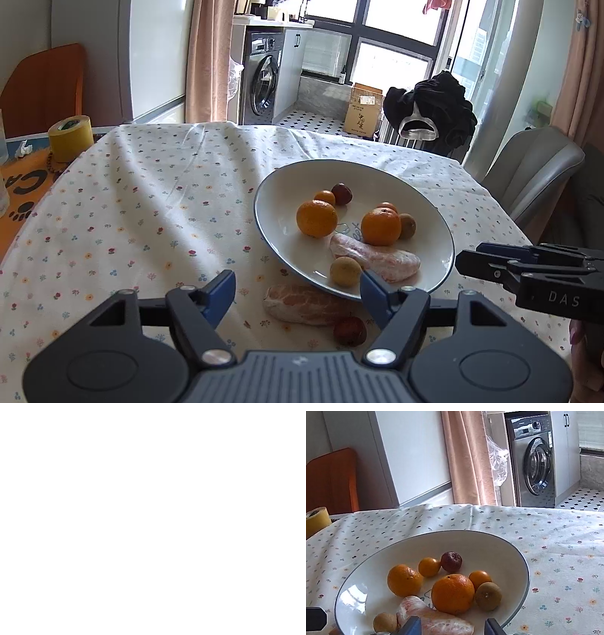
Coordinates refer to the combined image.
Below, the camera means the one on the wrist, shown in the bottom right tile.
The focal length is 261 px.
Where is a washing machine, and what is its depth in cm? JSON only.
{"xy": [535, 460], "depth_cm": 169.5}
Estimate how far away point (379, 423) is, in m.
0.893
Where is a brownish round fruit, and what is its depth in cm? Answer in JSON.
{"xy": [489, 596], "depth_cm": 24.8}
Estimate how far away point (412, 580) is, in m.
0.289
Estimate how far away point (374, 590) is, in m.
0.304
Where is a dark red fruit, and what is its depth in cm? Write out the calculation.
Pixel: (451, 561)
Edge pixels: (441, 556), (460, 567)
Apparent size = sqrt((460 - 441)^2 + (567 - 556)^2) = 22 px
Real size: about 2.6 cm
Depth = focal length * real size / apparent size = 261 * 2.6 / 22 = 30.8 cm
